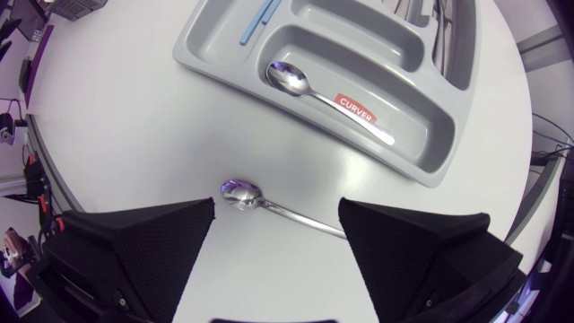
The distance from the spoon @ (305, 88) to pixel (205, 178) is 0.130 meters.
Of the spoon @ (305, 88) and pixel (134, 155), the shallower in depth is the spoon @ (305, 88).
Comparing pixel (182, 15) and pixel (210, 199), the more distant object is pixel (182, 15).
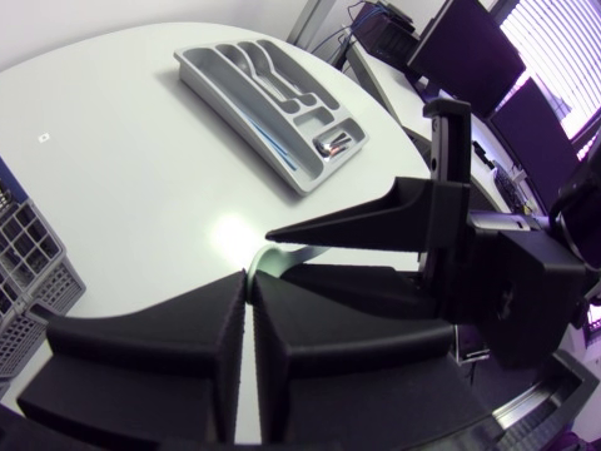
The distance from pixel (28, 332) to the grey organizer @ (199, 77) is 0.449 meters.
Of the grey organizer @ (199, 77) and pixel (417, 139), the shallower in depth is the grey organizer @ (199, 77).
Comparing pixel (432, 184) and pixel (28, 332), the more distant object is pixel (28, 332).
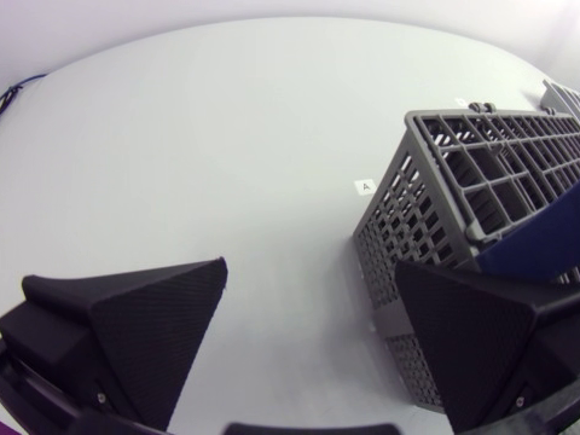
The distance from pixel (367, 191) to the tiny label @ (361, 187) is 0.006 meters.
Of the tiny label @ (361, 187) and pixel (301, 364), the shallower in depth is pixel (301, 364).
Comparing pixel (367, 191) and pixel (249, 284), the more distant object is pixel (367, 191).
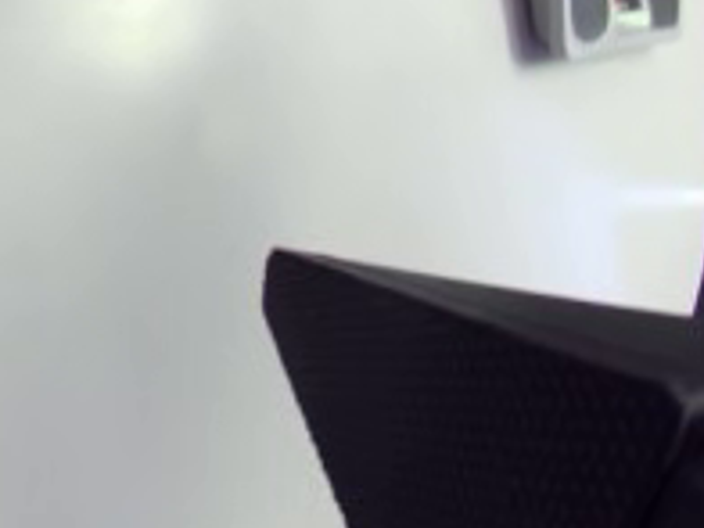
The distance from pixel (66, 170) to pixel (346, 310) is 0.201 meters.
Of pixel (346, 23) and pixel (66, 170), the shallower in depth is pixel (66, 170).
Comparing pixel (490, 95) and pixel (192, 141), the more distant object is pixel (490, 95).
